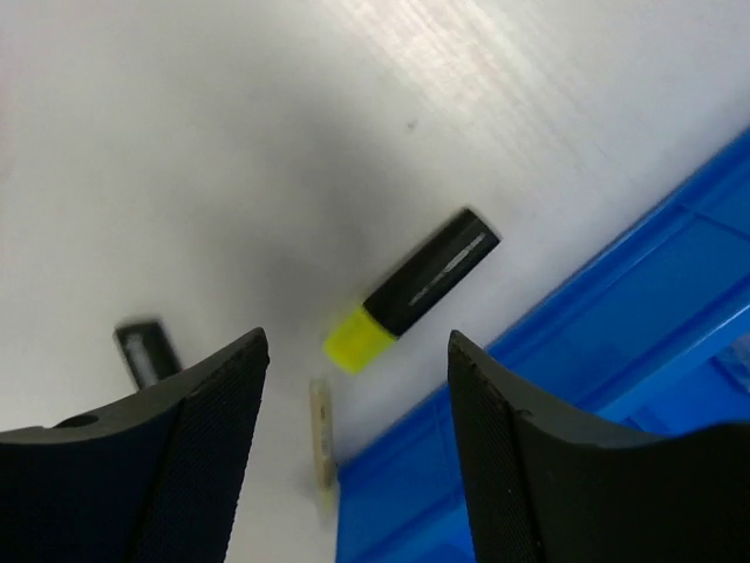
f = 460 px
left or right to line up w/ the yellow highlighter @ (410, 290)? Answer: right
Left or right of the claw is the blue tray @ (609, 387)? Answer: right
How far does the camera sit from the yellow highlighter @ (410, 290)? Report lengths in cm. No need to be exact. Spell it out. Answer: twenty-three centimetres
